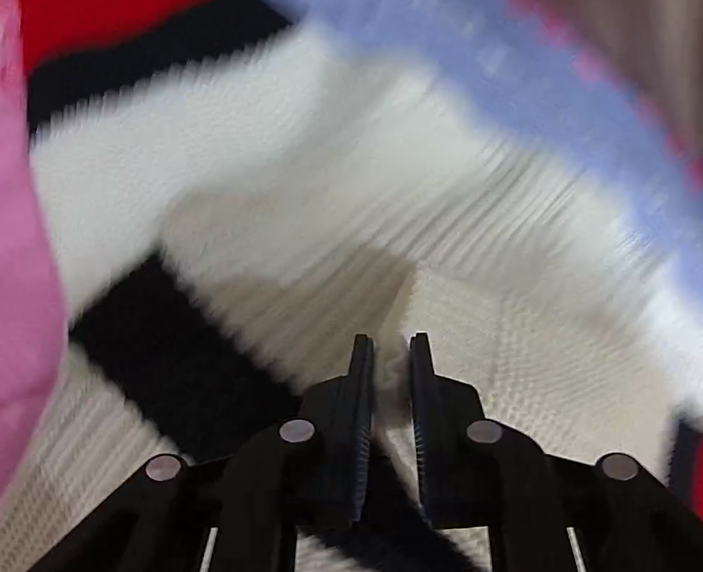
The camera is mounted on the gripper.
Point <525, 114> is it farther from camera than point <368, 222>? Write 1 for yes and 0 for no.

1

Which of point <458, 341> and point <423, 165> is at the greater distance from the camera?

Point <423, 165>

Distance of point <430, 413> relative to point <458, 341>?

About 5.9 cm

